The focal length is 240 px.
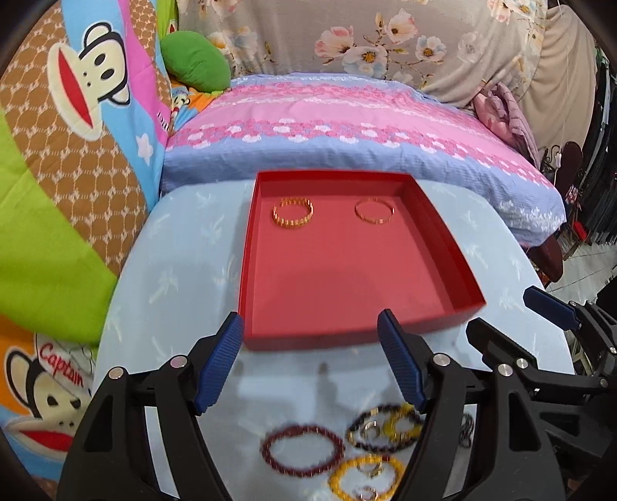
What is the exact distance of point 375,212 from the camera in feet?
1.143

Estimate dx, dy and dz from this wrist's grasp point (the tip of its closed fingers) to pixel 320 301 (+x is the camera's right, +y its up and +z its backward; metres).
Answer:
(0.013, -0.020, -0.119)

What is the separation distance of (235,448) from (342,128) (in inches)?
23.14

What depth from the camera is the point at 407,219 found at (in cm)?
34.2

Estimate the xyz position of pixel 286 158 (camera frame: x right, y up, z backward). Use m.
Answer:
(-0.042, 0.172, -0.421)

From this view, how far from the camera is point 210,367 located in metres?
0.073

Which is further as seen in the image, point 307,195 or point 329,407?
point 307,195

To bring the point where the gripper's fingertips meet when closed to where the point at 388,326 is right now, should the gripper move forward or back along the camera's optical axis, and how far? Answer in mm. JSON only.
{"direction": "back", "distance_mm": 31}

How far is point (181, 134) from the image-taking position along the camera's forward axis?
0.457m

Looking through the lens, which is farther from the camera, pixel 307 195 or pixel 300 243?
pixel 307 195

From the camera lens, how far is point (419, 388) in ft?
0.207

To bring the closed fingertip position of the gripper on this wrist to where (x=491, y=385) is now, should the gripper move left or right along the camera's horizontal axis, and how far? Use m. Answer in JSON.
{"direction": "right", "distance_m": 0.068}

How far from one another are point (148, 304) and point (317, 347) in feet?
0.670

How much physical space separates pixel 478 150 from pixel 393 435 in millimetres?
752

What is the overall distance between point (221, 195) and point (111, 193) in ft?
0.606

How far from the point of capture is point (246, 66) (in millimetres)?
844

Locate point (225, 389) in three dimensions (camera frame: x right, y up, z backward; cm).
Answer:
(-7.7, -13.0, -18.4)

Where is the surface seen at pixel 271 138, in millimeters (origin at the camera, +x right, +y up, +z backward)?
(-73, 222, -430)

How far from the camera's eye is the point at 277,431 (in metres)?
0.162

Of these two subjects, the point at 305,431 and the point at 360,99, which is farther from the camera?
the point at 360,99

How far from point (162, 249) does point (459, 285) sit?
1.274ft

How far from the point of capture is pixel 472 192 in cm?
42.2

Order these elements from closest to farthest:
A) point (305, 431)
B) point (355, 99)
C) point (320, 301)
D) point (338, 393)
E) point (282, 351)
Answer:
point (305, 431), point (338, 393), point (282, 351), point (320, 301), point (355, 99)

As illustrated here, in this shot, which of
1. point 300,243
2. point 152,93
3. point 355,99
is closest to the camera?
point 300,243

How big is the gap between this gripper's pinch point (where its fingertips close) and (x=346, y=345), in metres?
0.104

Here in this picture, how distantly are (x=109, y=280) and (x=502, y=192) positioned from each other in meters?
0.827

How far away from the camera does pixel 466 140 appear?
57.4 cm
